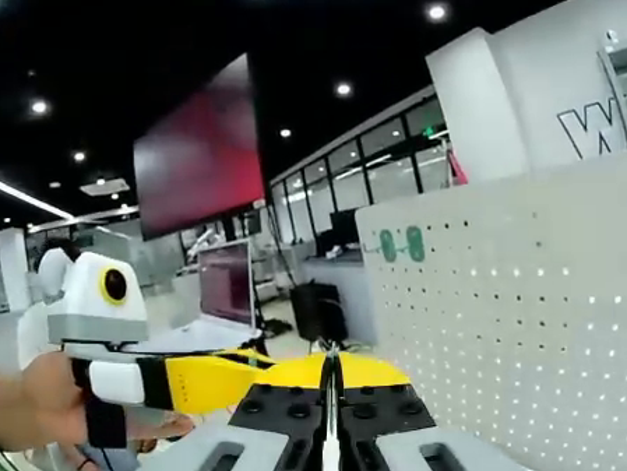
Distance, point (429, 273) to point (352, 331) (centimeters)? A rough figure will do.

237

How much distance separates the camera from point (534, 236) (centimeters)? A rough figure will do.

20

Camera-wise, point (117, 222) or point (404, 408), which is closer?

point (404, 408)

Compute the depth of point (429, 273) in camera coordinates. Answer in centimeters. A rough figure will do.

33

